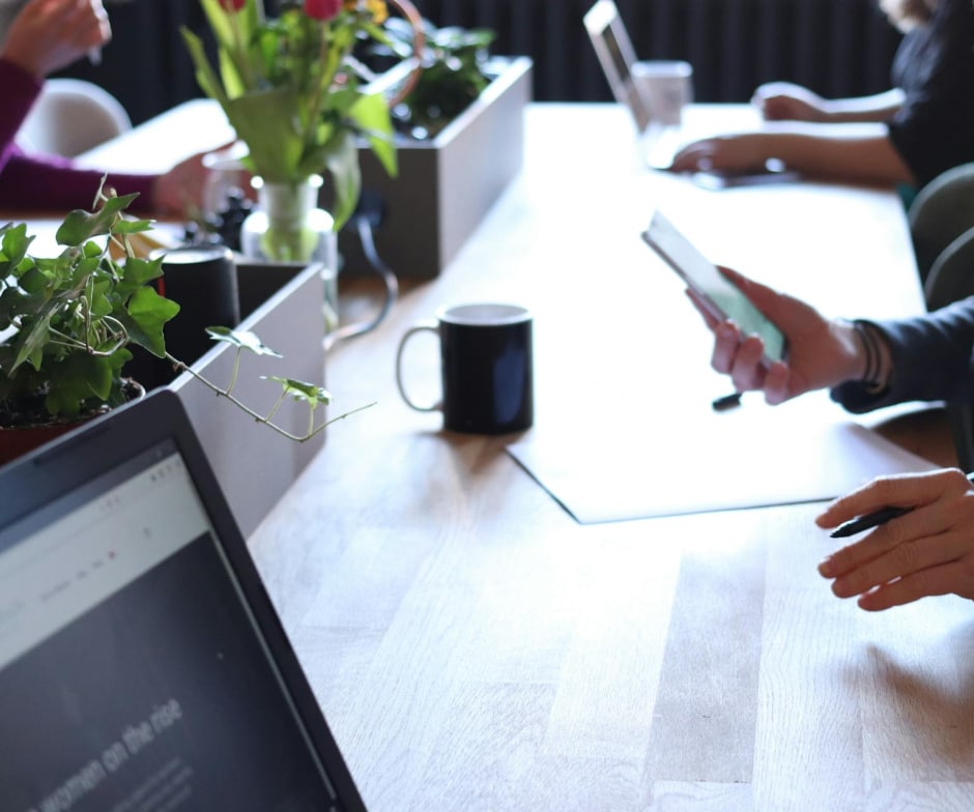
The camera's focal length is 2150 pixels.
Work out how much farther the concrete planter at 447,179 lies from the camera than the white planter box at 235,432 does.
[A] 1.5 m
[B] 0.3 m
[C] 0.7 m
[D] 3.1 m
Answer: C
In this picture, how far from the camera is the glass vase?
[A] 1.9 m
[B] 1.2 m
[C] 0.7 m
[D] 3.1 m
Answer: A
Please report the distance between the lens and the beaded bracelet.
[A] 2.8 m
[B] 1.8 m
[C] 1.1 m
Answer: B
